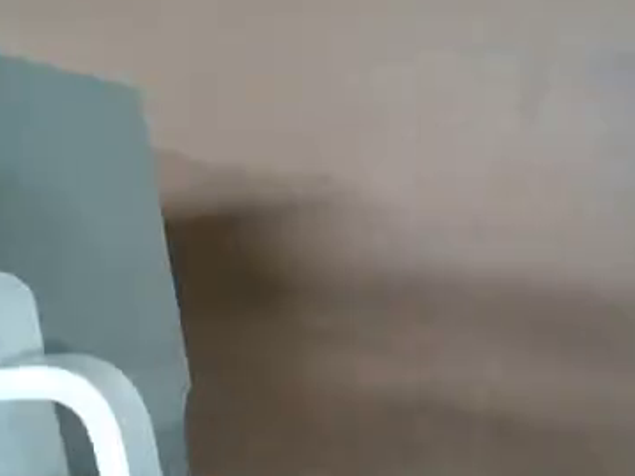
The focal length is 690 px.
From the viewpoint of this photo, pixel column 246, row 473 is 41 cm away.
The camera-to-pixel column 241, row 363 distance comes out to 40 cm.
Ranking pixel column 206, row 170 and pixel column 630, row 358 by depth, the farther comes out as pixel column 206, row 170.
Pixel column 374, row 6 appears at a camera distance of 37 cm.
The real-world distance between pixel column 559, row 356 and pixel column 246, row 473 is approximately 20 cm.
